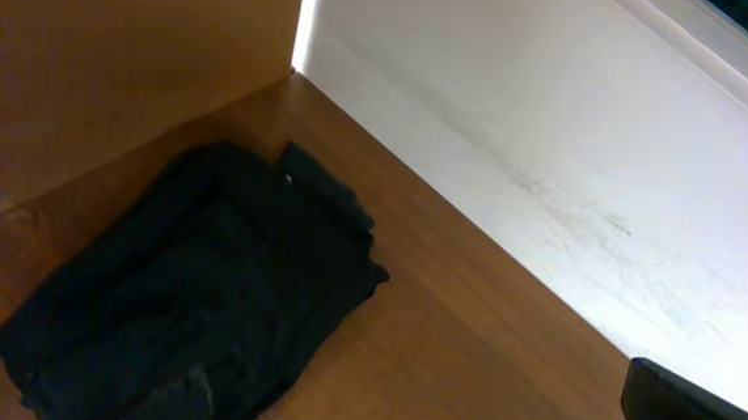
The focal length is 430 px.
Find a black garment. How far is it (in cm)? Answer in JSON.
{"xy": [223, 278], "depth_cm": 42.4}
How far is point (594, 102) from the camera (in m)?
0.472
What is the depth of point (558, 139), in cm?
52.1
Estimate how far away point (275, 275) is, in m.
0.449
